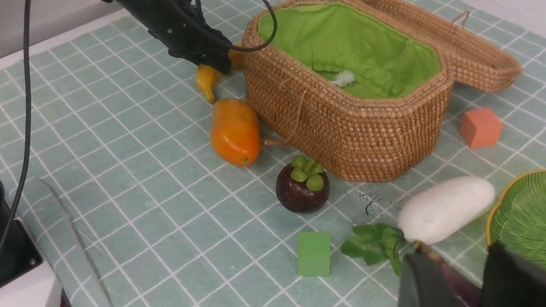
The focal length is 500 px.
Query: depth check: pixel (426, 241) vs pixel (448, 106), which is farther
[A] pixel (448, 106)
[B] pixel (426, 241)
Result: A
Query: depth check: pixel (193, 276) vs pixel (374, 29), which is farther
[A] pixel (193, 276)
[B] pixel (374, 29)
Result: B
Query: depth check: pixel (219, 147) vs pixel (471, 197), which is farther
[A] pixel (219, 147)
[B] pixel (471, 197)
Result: A
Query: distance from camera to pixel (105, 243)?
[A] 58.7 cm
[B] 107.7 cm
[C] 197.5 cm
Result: A
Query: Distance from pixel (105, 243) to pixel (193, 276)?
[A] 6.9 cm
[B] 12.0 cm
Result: B
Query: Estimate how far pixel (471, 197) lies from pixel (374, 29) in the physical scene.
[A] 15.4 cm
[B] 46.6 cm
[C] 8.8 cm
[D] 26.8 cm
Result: D
